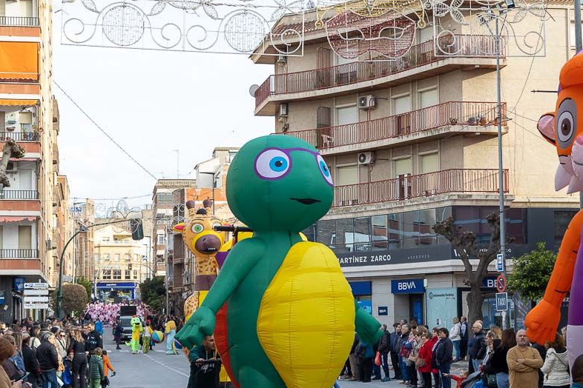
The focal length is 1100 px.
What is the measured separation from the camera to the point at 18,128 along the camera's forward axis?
5167 cm

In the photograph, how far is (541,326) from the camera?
1117 cm

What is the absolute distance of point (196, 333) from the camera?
11.2 metres

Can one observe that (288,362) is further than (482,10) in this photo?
No

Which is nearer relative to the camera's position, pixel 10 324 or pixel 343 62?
pixel 10 324

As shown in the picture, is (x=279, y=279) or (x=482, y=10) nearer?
(x=279, y=279)

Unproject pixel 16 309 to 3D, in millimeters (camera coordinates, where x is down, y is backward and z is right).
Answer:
(5950, -55918, -14090)

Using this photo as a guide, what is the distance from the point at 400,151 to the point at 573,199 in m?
7.53

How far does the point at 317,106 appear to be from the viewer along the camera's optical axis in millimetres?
50520

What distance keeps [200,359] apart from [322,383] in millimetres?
1756

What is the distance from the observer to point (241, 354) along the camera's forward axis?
11.9 metres

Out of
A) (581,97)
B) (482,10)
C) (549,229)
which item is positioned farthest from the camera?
(549,229)

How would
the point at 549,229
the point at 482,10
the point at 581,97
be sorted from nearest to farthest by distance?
the point at 581,97 → the point at 482,10 → the point at 549,229

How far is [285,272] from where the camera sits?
11946 millimetres

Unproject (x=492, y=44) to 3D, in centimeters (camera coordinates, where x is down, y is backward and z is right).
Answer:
(-589, -4324, 790)

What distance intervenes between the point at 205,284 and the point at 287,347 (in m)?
15.5

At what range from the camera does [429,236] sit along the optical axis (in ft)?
147

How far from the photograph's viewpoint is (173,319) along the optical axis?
58.1m

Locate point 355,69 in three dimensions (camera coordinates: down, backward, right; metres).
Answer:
(-5.54, -48.80, 2.85)

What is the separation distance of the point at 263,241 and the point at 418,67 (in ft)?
111

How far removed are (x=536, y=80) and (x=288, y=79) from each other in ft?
38.5

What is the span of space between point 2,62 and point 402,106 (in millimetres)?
17657

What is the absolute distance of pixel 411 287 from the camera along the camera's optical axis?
150ft
